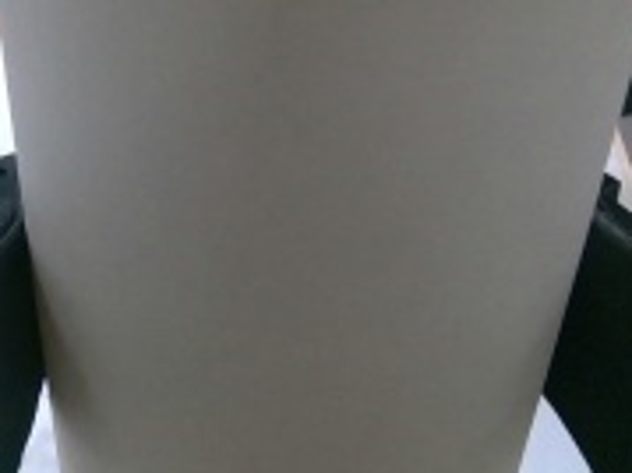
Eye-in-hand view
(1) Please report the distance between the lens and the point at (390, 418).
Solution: about 3.0 in
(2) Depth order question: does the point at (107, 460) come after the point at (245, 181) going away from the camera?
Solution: yes
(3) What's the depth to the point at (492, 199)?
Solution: about 2.7 in
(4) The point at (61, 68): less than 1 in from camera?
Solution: no
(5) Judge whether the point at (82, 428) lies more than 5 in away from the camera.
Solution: no
